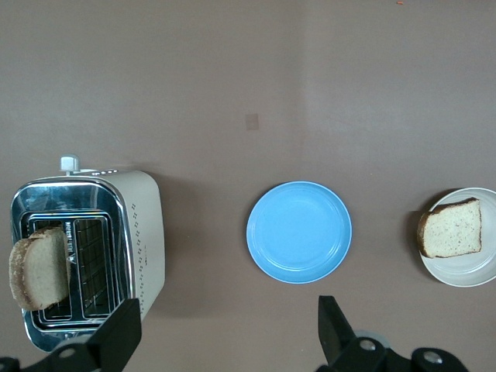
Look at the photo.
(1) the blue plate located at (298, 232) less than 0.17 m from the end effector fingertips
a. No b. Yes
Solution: a
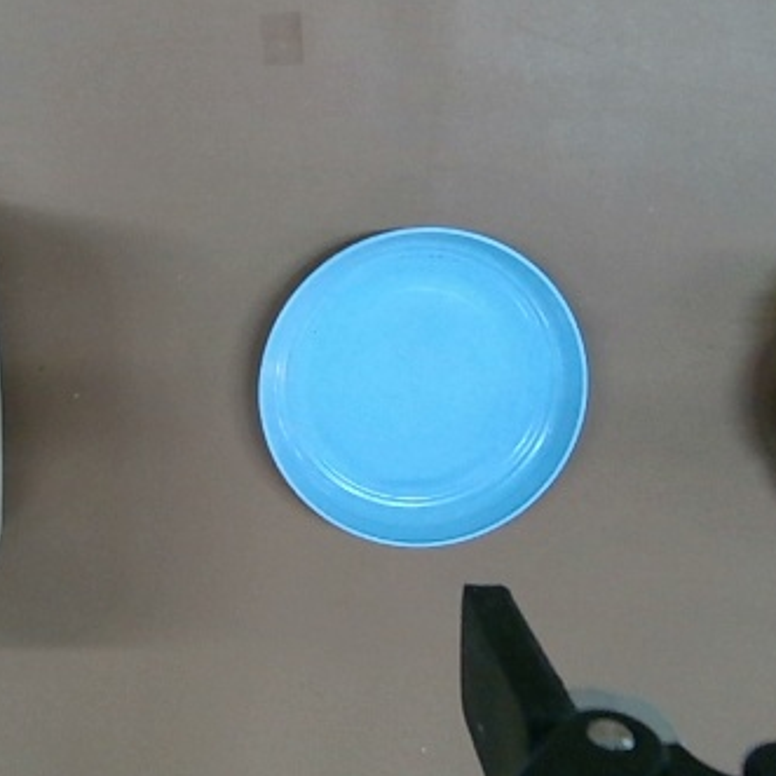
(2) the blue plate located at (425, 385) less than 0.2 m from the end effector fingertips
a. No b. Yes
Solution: a
